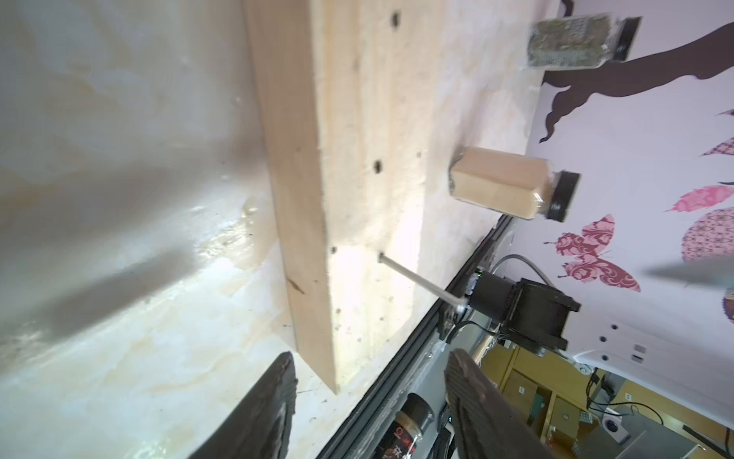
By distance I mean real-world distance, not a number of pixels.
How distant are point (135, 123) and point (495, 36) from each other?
1.028 feet

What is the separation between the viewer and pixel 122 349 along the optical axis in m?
0.099

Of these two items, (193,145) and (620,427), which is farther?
(620,427)

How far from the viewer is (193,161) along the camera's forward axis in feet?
0.318

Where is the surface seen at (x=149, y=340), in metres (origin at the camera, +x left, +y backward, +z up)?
(0.086, -0.105, -0.041)

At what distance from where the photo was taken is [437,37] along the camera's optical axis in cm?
12.1

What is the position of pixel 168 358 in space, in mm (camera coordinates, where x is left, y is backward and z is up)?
(84, -113, -51)

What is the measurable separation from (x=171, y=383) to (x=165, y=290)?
0.043m

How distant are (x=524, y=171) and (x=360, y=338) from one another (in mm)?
201

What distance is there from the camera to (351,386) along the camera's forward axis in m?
0.249

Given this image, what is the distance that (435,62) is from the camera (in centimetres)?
12.6

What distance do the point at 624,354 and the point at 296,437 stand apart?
35.7cm

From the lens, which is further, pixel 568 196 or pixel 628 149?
pixel 628 149

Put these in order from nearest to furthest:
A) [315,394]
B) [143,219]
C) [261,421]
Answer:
1. [261,421]
2. [143,219]
3. [315,394]

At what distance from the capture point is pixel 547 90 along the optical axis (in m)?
0.521

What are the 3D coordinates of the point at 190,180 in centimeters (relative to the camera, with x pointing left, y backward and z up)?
(6.6, -9.8, 1.7)

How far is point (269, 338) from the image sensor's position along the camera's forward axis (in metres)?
0.153

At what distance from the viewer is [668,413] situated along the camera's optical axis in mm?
633

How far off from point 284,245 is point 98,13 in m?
0.096

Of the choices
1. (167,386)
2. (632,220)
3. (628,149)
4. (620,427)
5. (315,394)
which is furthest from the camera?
(620,427)

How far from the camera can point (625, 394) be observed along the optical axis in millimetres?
667

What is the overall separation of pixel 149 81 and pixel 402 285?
0.503 ft

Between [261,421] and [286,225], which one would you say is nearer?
[261,421]
